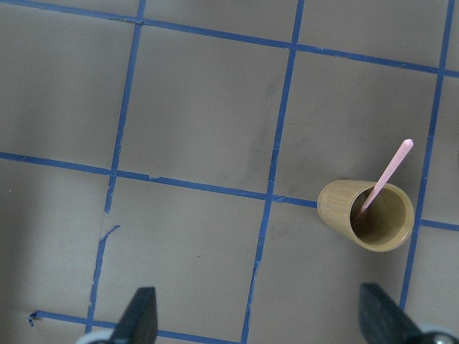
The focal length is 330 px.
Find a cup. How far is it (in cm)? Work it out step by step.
Position in the image: (386, 223)
Edge pixels: (318, 209), (414, 221)
Size in the image = sqrt((414 - 318)^2 + (221 - 209)^2) = 97 px
Real size: about 13.7 cm
Distance from the camera = focal length * real size / size in the image = 330 * 13.7 / 97 = 46.6 cm
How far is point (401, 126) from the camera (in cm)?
51.7
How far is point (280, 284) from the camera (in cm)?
52.3
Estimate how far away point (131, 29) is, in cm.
50.8
